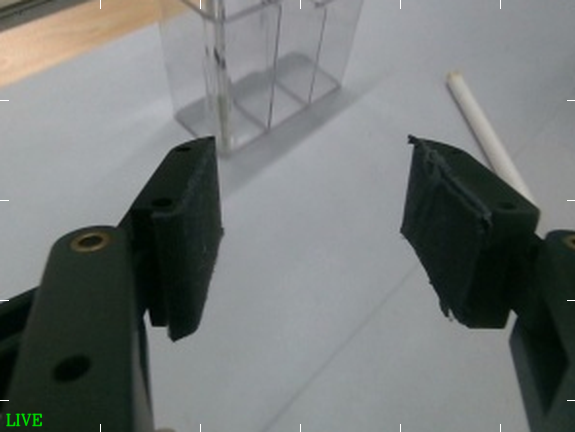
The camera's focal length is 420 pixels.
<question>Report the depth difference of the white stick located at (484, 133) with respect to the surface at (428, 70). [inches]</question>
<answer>Around -2.1 inches.</answer>
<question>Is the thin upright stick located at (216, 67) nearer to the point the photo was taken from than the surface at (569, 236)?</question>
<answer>No.</answer>
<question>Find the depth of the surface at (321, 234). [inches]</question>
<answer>Around 10.1 inches.</answer>
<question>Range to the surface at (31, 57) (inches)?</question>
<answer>Around 14.1 inches.</answer>
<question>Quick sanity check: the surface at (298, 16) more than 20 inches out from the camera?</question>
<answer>No.</answer>
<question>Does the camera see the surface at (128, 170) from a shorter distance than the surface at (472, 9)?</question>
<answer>Yes.</answer>
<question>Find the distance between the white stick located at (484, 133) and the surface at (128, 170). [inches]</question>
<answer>Around 9.9 inches.</answer>
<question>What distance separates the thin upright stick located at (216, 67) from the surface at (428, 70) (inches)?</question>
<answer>Around 8.4 inches.</answer>
